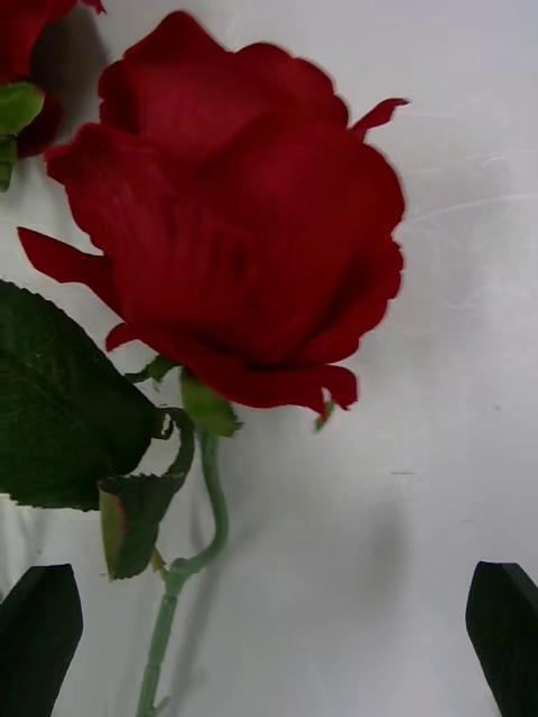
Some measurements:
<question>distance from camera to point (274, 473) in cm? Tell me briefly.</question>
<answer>15 cm, roughly.</answer>
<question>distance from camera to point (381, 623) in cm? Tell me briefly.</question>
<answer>15 cm, roughly.</answer>
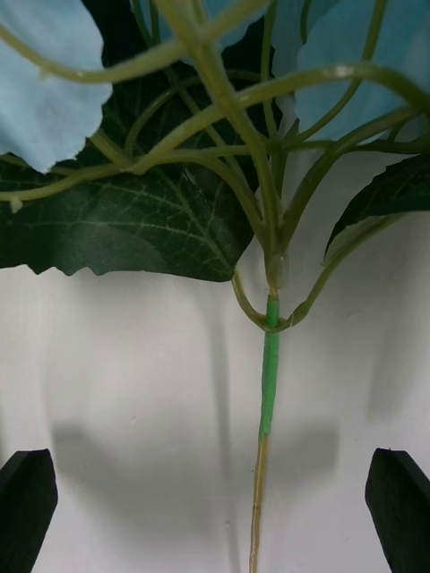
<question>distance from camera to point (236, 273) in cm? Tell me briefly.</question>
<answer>10 cm, roughly.</answer>
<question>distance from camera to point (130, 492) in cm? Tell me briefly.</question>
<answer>12 cm, roughly.</answer>
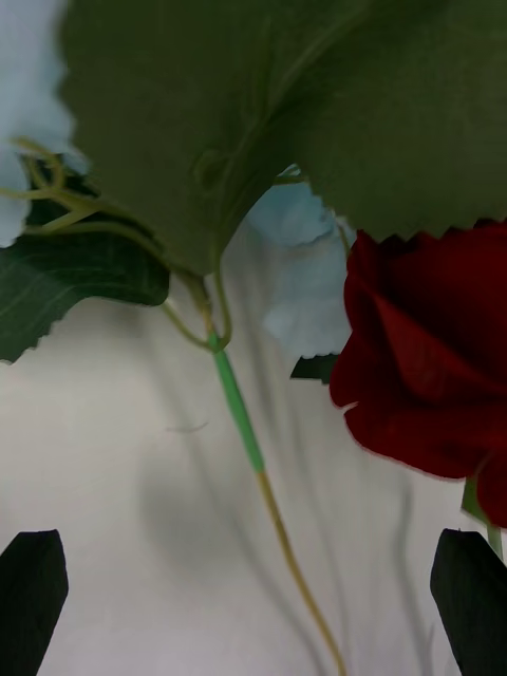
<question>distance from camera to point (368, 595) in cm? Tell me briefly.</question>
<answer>18 cm, roughly.</answer>
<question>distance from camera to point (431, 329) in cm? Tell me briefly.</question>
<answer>9 cm, roughly.</answer>
